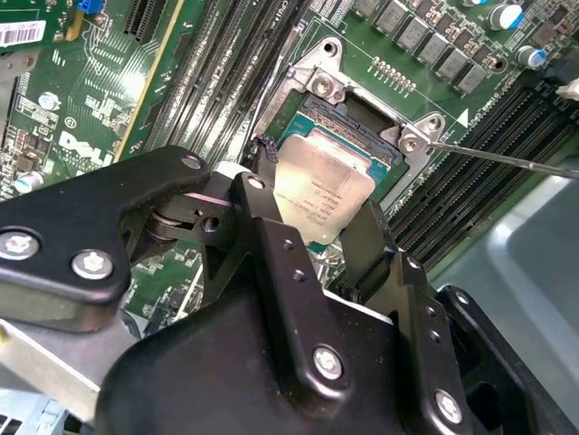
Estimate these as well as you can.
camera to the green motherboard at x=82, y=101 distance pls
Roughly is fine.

16 cm

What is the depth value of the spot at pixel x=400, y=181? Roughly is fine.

17 cm

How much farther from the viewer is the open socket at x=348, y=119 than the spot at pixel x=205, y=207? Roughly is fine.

5 cm

